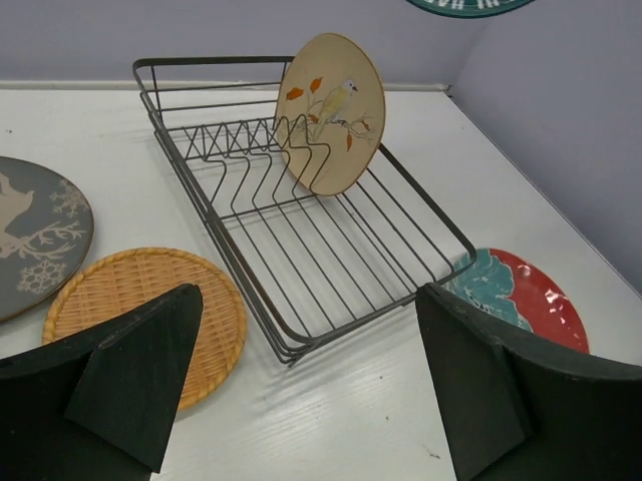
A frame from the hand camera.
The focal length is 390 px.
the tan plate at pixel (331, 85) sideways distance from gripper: right 1.7 centimeters
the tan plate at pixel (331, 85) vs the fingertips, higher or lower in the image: higher
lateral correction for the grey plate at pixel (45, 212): left
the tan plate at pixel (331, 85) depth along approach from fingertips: 39.1 centimeters
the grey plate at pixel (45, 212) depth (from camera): 41.5 centimeters
